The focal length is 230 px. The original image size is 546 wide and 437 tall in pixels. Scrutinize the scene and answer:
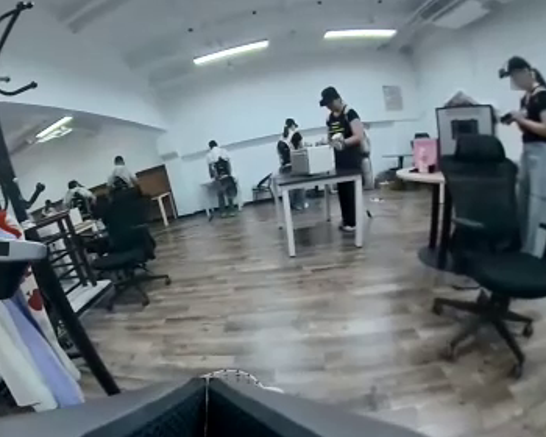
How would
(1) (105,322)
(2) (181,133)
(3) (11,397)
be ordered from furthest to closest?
(2) (181,133), (1) (105,322), (3) (11,397)

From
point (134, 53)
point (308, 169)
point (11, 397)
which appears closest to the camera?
point (11, 397)

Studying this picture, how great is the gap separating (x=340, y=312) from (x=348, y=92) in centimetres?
490.0

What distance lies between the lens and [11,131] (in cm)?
314.9

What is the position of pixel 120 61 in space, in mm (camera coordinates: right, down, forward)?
(-2369, -2868, 3282)

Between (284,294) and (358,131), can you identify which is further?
(358,131)

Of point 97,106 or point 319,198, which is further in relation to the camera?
point 319,198

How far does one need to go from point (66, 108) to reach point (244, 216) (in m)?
3.35

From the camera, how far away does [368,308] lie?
1485 millimetres

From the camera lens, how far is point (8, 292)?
0.19 m

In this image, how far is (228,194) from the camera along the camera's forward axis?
5.00 meters

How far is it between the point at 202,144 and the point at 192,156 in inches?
13.82

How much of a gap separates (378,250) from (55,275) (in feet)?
8.14

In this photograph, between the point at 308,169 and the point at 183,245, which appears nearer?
the point at 308,169

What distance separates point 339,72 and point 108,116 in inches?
175.91

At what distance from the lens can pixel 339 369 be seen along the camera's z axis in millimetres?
1027

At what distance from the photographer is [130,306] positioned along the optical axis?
1718 millimetres

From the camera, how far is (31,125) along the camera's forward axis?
11.223 feet

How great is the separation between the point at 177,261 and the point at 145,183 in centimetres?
340.9

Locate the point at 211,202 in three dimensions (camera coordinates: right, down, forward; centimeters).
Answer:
(-139.7, -40.6, 538.4)

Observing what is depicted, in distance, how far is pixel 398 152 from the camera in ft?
17.39

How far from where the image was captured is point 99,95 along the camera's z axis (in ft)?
8.57

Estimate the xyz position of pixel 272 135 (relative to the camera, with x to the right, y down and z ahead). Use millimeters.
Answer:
(24, -1783, 5154)
